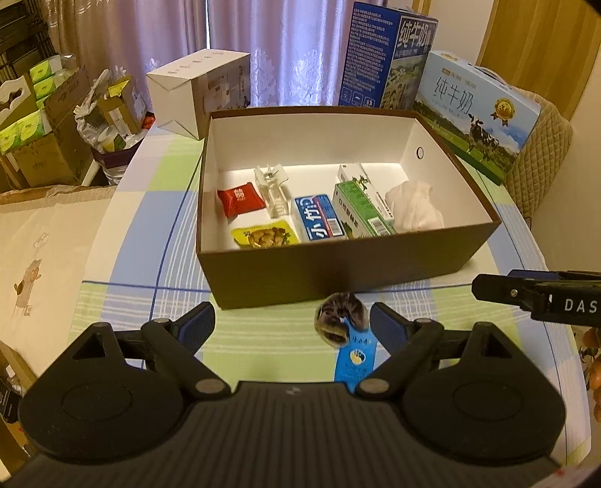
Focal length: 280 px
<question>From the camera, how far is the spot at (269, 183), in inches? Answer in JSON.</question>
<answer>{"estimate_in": 15}</answer>
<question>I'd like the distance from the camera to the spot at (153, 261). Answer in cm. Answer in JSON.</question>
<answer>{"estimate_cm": 35}</answer>
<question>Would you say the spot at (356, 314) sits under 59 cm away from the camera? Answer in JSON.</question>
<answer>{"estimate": true}</answer>
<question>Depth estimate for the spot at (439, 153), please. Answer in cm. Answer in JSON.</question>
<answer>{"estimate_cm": 38}</answer>
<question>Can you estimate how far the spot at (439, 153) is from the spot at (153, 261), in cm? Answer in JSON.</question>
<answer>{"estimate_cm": 45}</answer>
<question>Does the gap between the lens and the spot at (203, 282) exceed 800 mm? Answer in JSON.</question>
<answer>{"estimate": false}</answer>
